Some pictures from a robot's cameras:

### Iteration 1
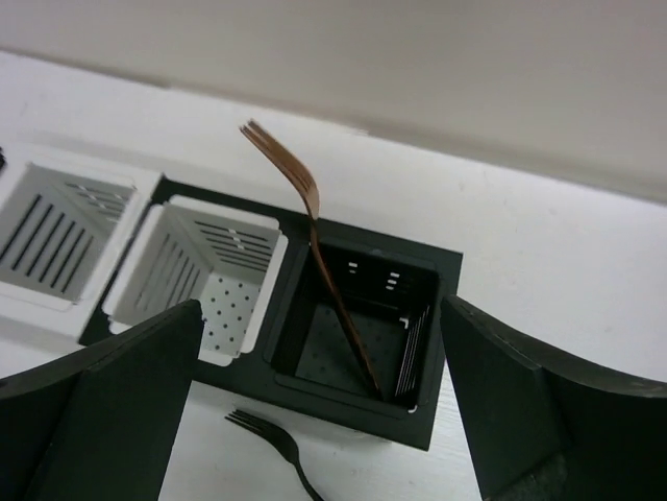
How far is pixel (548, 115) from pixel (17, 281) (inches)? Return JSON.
{"value_in": 16.9}
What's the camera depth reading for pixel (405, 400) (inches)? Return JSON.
{"value_in": 9.6}
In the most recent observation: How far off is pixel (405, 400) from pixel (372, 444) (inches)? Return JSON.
{"value_in": 3.7}
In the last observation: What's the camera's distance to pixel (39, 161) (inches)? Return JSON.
{"value_in": 10.5}

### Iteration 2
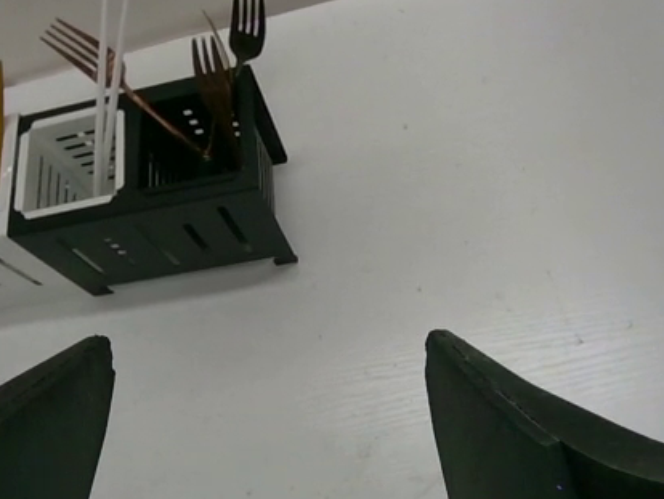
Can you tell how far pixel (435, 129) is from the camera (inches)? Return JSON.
{"value_in": 22.4}
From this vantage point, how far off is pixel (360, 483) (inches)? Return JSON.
{"value_in": 18.0}
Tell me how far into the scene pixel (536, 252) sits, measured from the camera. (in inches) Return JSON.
{"value_in": 20.0}
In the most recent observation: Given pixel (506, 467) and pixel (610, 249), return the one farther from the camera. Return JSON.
{"value": "pixel (610, 249)"}
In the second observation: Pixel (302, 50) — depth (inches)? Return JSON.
{"value_in": 24.7}
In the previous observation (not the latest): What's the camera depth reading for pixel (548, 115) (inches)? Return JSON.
{"value_in": 14.0}
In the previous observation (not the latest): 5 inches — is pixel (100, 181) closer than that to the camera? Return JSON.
{"value": false}
